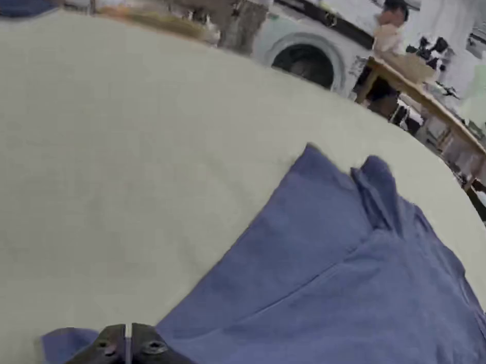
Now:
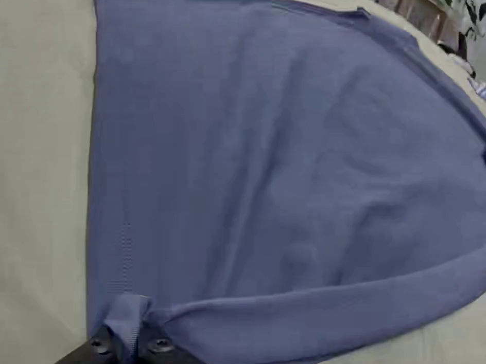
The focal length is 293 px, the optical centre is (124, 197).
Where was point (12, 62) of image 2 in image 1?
[122, 236]
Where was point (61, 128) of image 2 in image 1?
hidden
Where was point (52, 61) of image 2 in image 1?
[163, 252]
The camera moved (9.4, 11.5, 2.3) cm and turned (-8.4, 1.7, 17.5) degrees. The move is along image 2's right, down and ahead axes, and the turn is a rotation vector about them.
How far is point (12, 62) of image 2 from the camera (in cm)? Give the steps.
Same point in image 1: (122, 236)
Lens distortion: too large to triangulate
Depth by eye ~ 22.7 cm
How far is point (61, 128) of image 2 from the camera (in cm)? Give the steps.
Same point in image 1: hidden, so can't triangulate
Depth by eye ~ 17.4 cm
